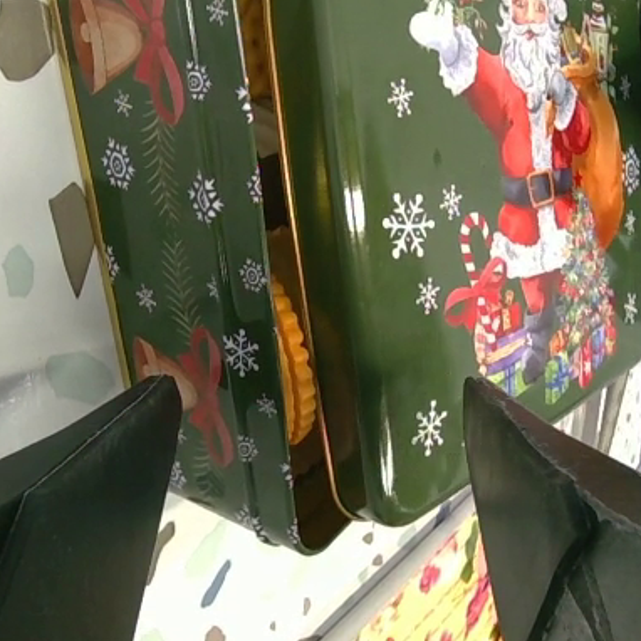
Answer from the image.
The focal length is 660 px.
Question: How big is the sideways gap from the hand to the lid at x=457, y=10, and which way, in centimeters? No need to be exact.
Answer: 3 centimeters to the right

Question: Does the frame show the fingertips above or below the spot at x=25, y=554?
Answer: above

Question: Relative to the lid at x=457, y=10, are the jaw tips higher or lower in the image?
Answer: lower

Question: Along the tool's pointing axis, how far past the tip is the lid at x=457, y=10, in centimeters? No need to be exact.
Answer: 8 centimeters

